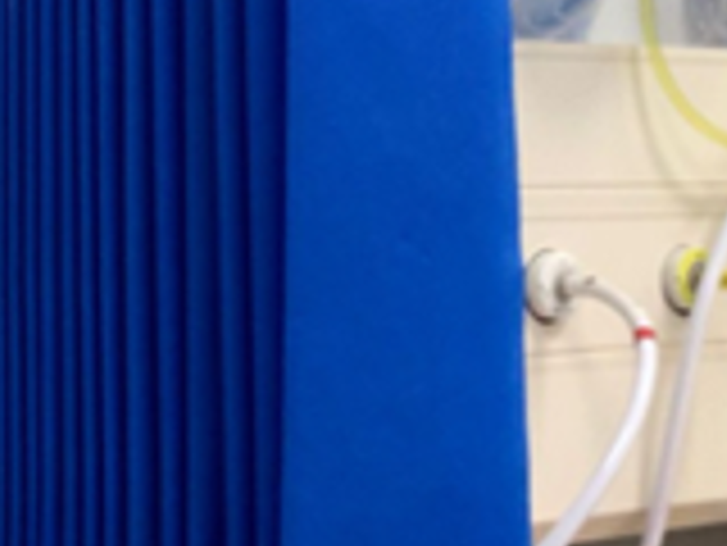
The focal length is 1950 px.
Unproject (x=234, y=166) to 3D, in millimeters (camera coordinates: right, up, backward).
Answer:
(-74, 62, -1128)

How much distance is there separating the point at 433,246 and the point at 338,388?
0.33ft

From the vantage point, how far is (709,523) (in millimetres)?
2025

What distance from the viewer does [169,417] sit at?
1.19m

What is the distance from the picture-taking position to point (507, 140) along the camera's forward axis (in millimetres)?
1125

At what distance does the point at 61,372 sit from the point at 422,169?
36cm

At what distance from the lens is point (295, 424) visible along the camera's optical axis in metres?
1.06

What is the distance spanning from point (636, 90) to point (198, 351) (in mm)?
876

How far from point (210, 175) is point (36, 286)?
280mm

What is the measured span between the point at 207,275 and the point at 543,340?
2.38 ft

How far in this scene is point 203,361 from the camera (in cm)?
116

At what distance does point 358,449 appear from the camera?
1075 mm

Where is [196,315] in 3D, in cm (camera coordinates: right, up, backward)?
(-10, -2, -117)

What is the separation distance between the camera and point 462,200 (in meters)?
1.11

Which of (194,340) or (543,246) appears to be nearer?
(194,340)

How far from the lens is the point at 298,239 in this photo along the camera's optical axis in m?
1.07

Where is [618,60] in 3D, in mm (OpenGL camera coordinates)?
(253, 211, -1912)

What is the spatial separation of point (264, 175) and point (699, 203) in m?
0.96

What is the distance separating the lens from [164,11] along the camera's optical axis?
1.19 m
